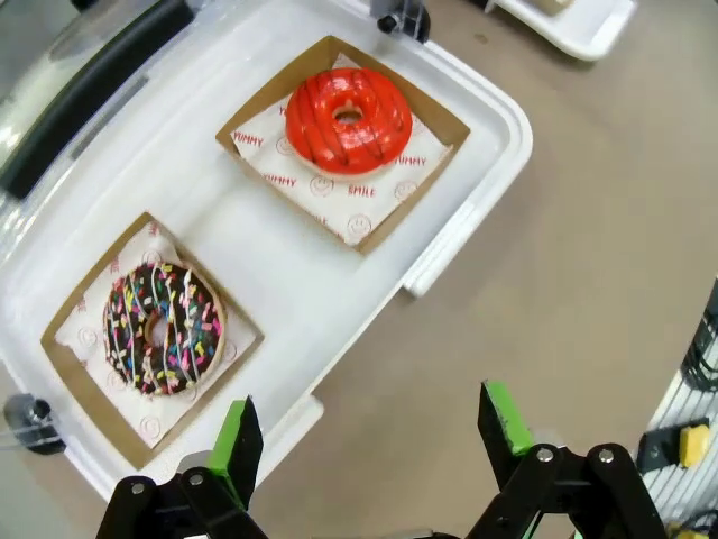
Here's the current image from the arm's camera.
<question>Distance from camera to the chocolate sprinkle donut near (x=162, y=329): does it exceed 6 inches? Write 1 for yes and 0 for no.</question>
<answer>1</answer>
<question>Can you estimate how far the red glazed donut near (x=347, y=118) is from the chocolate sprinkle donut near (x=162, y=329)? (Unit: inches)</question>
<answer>Somewhere around 8.1 inches.</answer>
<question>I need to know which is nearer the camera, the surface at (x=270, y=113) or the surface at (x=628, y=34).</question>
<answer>The nearer one is the surface at (x=270, y=113).</answer>
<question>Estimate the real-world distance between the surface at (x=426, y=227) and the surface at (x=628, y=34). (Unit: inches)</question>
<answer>That's roughly 15.3 inches.</answer>
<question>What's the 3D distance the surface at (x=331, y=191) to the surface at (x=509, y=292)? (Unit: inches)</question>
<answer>Just about 6.2 inches.</answer>
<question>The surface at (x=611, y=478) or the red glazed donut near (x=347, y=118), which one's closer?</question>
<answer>The surface at (x=611, y=478), it seems.</answer>
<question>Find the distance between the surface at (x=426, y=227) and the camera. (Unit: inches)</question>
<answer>About 11.7 inches from the camera.</answer>
